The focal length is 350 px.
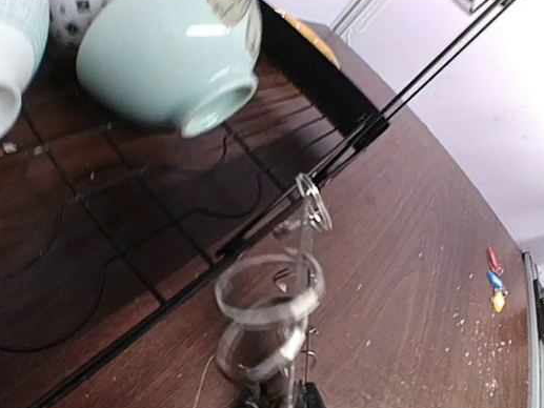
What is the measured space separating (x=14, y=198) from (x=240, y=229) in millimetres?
141

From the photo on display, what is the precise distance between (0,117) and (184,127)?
0.313ft

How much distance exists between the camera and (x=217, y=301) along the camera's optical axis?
191 millimetres

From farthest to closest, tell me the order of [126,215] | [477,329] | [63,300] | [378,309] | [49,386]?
1. [477,329]
2. [378,309]
3. [126,215]
4. [63,300]
5. [49,386]

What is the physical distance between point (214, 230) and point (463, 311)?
304mm

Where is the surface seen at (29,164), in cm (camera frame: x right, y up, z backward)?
(-13.6, 2.3, -16.7)

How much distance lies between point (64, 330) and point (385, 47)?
0.839 metres

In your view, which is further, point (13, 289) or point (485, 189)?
point (485, 189)

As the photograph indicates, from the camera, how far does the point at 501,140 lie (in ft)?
2.233

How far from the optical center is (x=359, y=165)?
394 mm

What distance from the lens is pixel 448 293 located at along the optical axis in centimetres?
35.2

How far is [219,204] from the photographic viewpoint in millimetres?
236

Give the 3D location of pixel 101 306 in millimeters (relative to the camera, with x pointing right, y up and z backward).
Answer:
(-82, -49, -152)

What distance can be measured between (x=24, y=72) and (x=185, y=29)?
0.076 meters

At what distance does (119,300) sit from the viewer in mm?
159

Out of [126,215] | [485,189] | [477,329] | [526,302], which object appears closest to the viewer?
[126,215]

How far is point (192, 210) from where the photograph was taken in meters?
0.219

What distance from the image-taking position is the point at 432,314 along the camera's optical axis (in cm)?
30.9

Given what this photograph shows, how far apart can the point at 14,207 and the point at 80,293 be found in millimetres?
58

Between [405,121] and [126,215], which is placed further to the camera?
[405,121]

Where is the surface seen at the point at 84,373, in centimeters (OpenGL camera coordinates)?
(-8.1, -7.2, -12.6)

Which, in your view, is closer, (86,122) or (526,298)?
(86,122)

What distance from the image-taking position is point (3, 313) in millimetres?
120
